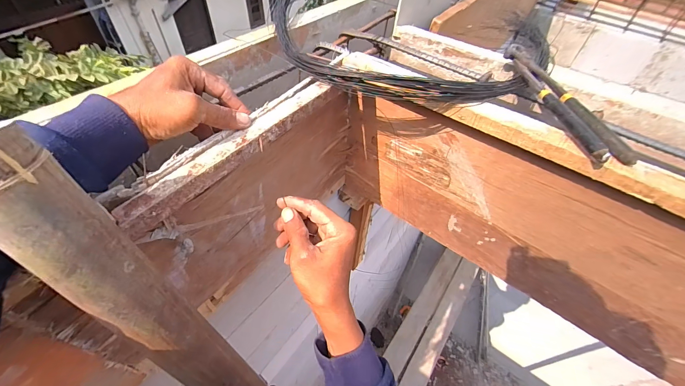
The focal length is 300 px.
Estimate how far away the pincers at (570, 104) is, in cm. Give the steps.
Edge pixels: (505, 51), (635, 163)
Physical size ≈ 20.8 cm
Size in the image = √((635 − 505)² + (163 − 51)²) = 172 px
Distance = focal length × physical size / size in the image = 300 × 20.8 / 172 = 36.3 cm
